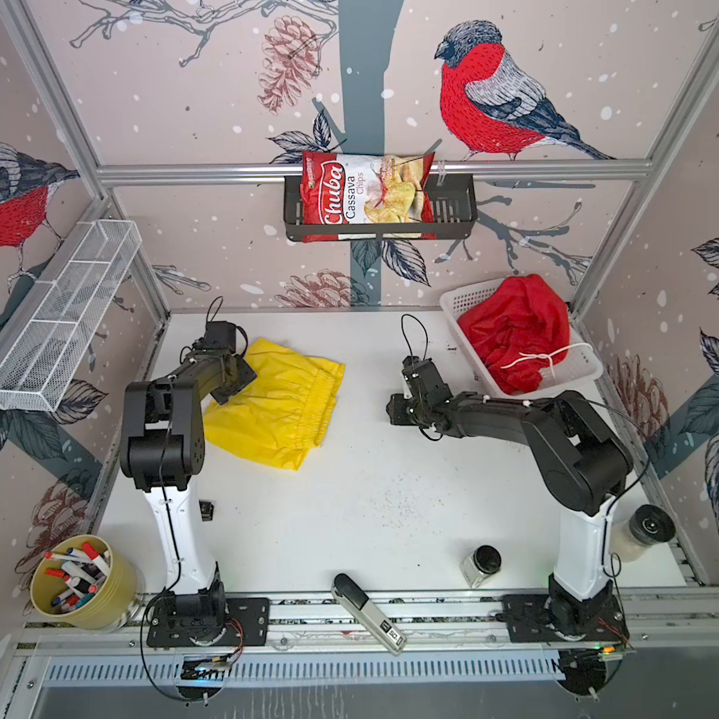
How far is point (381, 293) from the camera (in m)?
1.270
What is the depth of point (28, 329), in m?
0.718
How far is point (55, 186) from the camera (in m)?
0.868
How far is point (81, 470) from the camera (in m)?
0.914
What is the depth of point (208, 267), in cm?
119.0
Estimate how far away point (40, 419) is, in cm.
80.4
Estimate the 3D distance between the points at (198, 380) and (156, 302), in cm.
69.5
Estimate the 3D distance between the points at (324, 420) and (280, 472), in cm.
14.9
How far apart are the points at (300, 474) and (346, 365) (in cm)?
31.9
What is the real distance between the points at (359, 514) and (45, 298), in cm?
70.3
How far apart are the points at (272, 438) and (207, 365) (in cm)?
29.0
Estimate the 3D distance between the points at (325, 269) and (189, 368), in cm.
61.2
